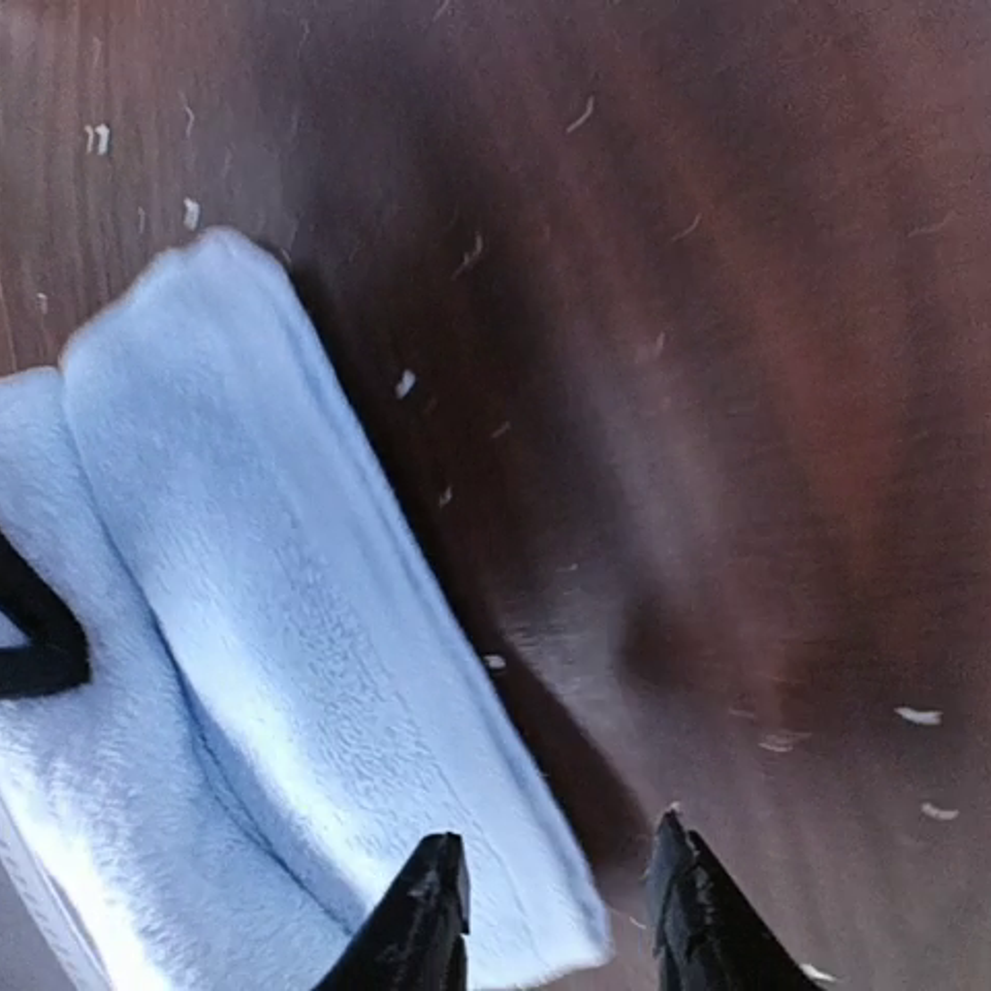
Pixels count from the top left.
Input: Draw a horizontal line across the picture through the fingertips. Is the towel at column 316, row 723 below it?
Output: no
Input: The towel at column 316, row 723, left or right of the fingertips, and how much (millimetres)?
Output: left by 46 mm
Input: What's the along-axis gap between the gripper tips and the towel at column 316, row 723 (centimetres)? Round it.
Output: approximately 3 cm
